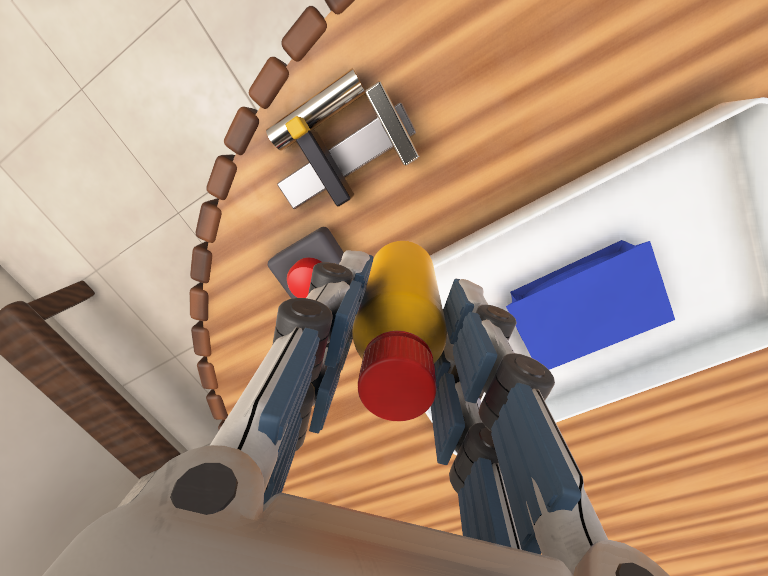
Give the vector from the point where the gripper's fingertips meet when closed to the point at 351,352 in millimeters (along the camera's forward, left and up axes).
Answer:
(390, 57, -81)

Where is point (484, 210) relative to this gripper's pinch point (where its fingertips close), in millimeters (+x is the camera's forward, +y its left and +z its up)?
(295, -122, 118)

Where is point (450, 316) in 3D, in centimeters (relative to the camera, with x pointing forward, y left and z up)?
(15.0, -2.9, -1.2)

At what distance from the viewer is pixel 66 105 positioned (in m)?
1.122

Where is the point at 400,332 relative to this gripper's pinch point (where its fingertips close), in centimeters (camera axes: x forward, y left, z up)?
(-2.5, 0.1, 0.3)

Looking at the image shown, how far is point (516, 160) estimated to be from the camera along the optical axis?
0.417 meters

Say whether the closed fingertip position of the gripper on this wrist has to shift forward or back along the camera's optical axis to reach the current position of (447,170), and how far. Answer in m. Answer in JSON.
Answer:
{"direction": "forward", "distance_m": 0.279}

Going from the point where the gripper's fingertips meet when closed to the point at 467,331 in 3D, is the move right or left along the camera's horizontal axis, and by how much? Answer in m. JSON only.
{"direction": "right", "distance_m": 0.023}

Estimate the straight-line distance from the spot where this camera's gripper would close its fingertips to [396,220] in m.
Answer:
0.325

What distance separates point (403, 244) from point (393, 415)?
11.2 cm

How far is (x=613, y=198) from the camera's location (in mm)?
423

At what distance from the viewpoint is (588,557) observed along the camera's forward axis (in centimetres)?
5.1

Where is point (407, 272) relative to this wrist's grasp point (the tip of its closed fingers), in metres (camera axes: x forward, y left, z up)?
(0.012, -0.004, 0.026)

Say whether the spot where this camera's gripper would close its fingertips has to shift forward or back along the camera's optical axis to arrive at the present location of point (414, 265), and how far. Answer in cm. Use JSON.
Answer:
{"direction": "forward", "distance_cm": 2.4}

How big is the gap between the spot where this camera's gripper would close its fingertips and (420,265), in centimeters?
4.3

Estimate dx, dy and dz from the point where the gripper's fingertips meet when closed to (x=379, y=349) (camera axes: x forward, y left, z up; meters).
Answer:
(-0.033, 0.008, -0.001)

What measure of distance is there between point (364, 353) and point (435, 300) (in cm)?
4.0

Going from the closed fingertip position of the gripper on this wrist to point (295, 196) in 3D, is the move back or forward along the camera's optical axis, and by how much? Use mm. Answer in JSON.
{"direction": "forward", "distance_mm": 290}

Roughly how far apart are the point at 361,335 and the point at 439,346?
0.103 ft

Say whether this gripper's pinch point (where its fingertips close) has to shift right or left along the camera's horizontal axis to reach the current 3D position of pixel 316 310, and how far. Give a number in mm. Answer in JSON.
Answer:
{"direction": "left", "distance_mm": 25}
